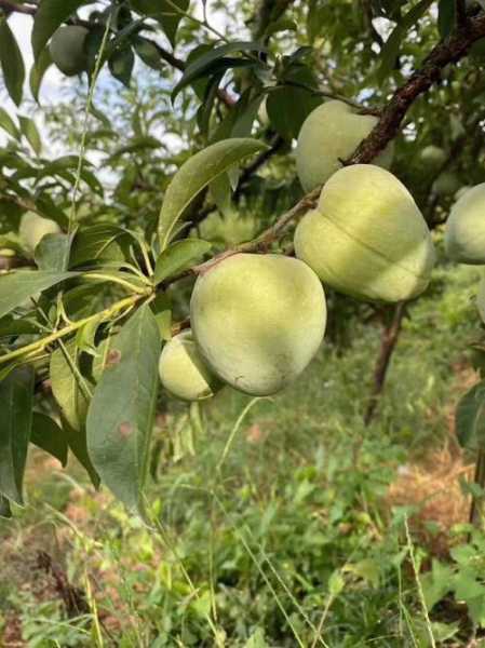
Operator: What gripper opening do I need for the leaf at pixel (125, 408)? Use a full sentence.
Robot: The real-world width of the leaf at pixel (125, 408) is close to 28mm.
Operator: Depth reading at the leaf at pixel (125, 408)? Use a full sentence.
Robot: The picture puts the leaf at pixel (125, 408) at a depth of 467mm.
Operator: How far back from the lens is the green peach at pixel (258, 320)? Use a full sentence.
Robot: The green peach at pixel (258, 320) is at a depth of 492mm.
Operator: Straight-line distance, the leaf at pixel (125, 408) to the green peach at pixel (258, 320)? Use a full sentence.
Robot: Measured point to point, the leaf at pixel (125, 408) and the green peach at pixel (258, 320) are 76mm apart.
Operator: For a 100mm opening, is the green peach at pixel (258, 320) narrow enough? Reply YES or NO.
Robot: YES
